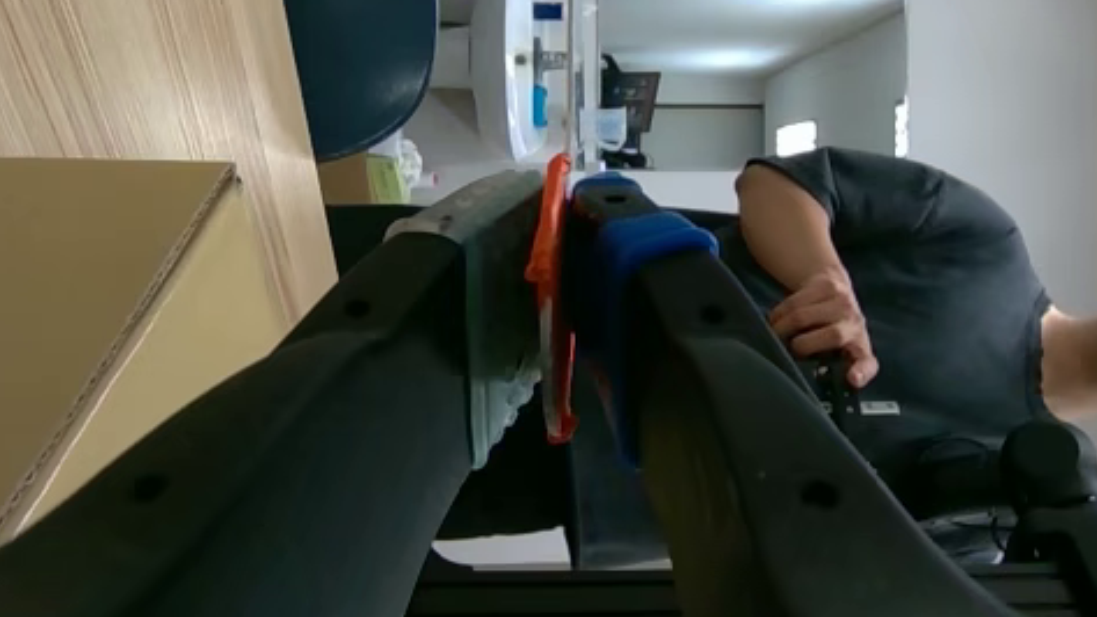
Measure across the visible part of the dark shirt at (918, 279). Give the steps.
Actual size ≈ 36.0 cm
Opposite edges: (875, 156), (973, 436)
Apparent size = √((973 − 875)² + (436 − 156)²) = 297 px
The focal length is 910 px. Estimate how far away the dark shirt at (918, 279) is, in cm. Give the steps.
Distance = focal length × actual size / apparent size = 910 × 36.0 / 297 = 110.3 cm
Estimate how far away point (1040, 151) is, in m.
2.906
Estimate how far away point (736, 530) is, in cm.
6.8
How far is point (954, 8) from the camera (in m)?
2.902
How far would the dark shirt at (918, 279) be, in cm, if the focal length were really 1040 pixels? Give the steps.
Distance = focal length × actual size / apparent size = 1040 × 36.0 / 297 = 126.1 cm
